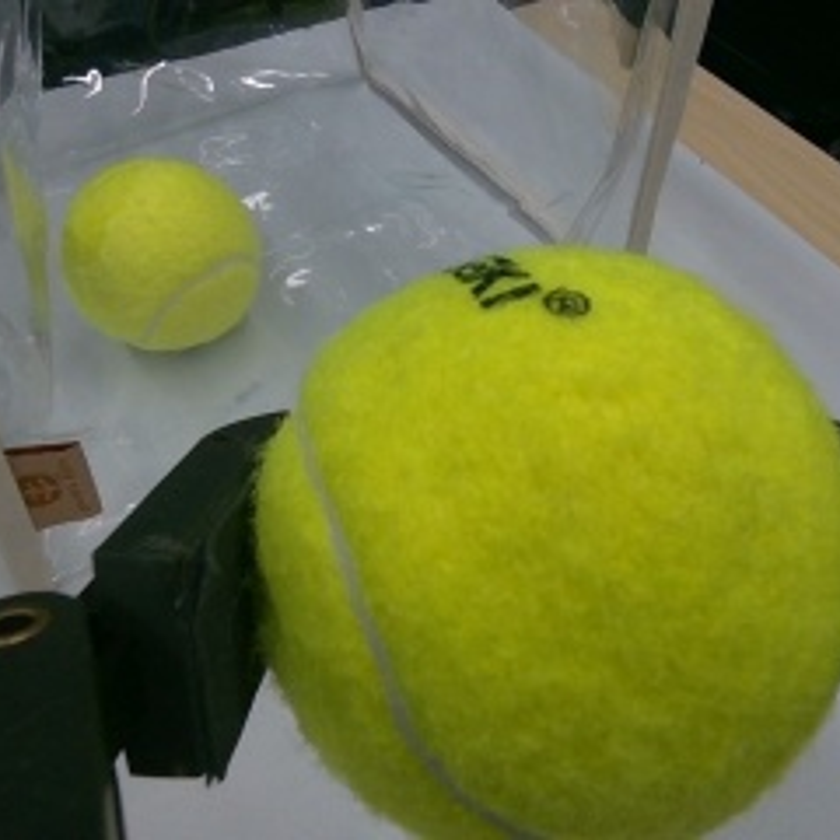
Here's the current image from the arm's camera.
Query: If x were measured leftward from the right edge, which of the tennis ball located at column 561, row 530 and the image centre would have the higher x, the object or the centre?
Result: the centre
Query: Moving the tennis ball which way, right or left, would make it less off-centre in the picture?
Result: left
